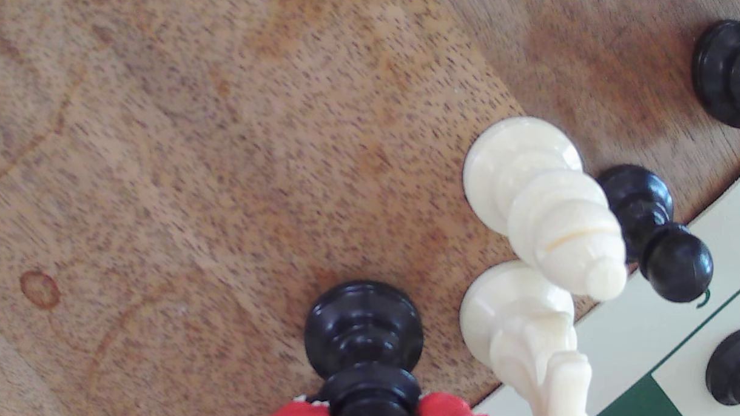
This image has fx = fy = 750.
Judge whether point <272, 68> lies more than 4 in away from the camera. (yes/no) yes
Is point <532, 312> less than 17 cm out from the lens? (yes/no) yes
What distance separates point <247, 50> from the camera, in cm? ~12 cm
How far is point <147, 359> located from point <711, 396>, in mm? ~122 mm
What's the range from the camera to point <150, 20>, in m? ~0.11 m
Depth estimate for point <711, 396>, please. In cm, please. ~15 cm
